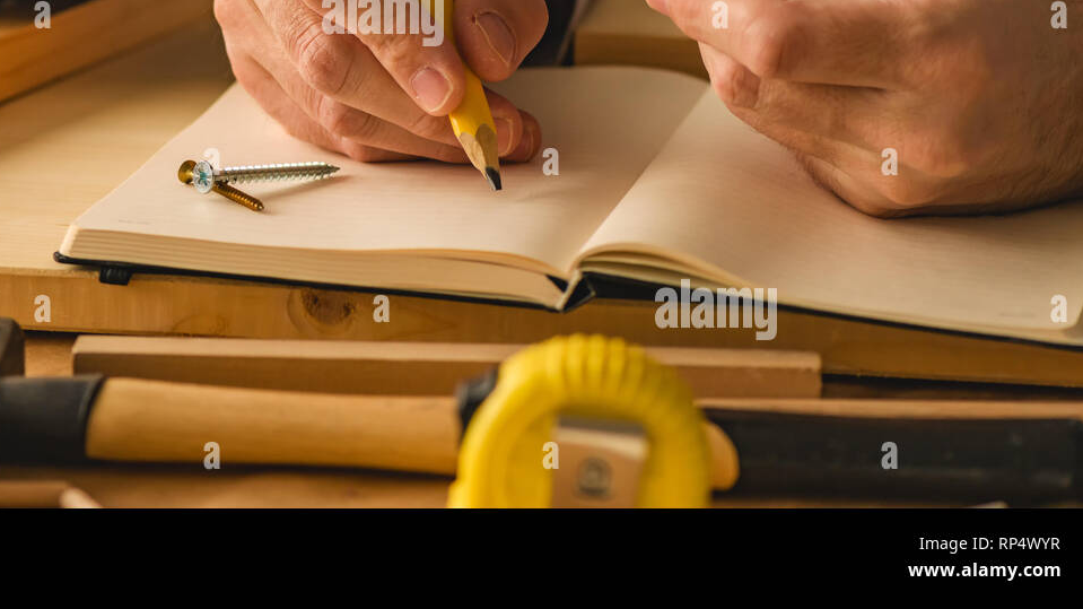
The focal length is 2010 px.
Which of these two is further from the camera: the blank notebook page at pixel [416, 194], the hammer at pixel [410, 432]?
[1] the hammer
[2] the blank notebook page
2

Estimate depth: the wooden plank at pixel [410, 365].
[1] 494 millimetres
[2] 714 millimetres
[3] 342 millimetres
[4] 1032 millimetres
1

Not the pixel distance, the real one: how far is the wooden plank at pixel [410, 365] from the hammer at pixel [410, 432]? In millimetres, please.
33 millimetres.

